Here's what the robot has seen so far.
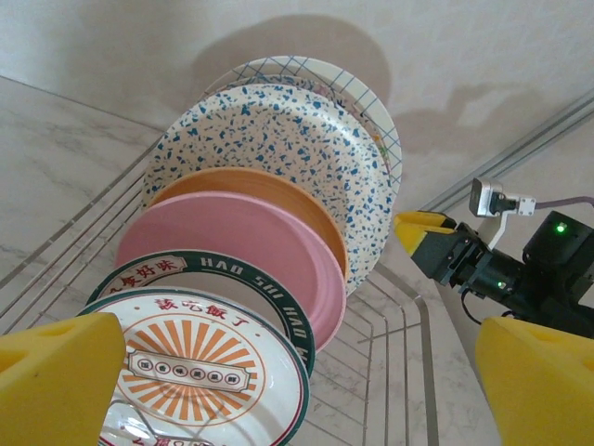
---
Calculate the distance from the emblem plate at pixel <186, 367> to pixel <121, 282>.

0.078 m.

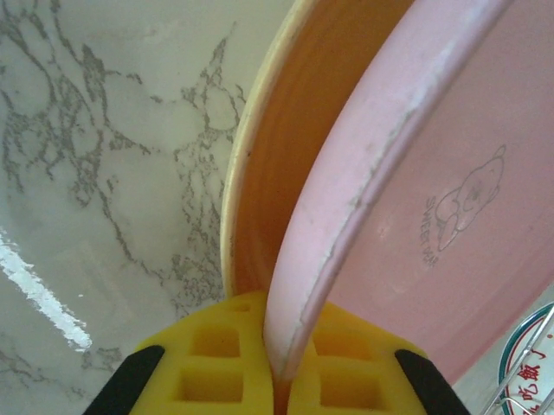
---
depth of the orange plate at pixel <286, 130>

0.086 m.

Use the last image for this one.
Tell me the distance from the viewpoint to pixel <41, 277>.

0.090 m.

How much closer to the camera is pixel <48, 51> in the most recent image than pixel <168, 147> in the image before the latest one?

0.267 m.

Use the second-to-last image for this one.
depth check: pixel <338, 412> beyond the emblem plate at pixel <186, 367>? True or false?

True.

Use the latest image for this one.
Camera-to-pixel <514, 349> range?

0.257 m.

